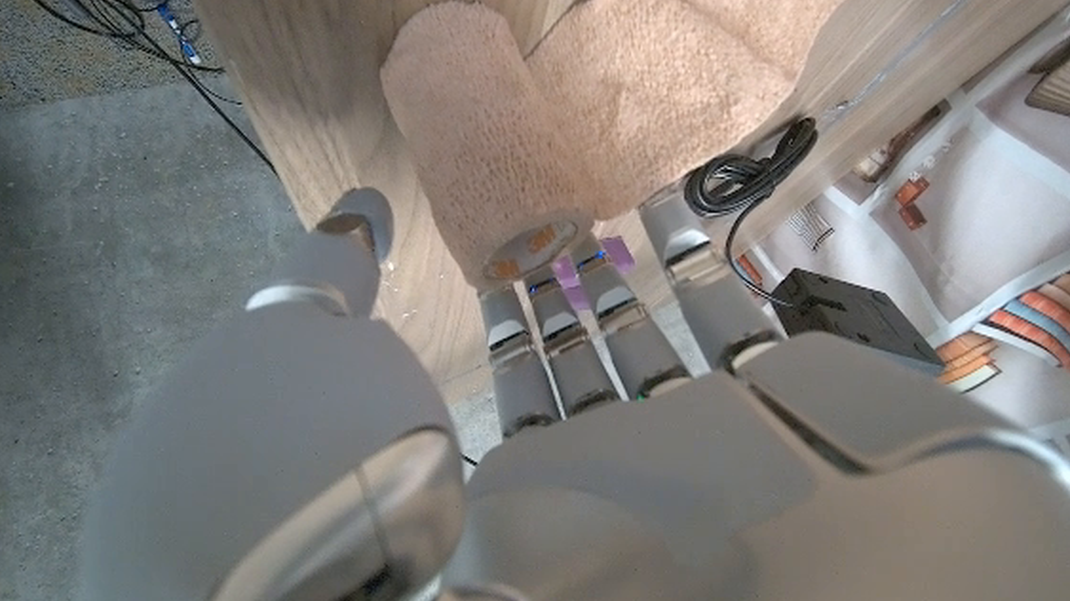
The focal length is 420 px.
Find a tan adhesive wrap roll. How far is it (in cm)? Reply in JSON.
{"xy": [500, 168], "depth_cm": 11.3}
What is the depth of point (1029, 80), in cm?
46.5
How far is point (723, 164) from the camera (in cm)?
34.5
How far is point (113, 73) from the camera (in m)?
0.805
